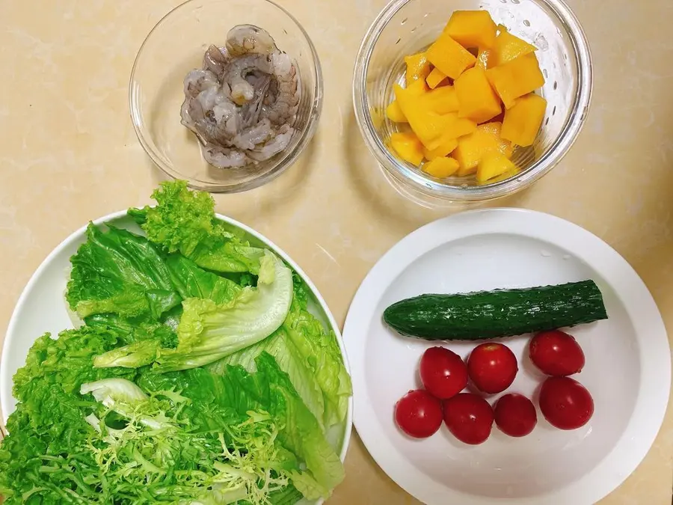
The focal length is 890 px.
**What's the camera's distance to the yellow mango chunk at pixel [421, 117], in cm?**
About 49.6 cm.

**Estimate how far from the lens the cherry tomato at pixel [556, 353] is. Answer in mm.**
About 531 mm.

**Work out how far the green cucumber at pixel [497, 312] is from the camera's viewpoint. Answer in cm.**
About 53.4 cm.

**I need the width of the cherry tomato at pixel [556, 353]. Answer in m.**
About 0.027 m.

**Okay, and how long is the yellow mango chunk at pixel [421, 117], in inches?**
About 1.6 in.

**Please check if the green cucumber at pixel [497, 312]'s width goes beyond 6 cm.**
No.

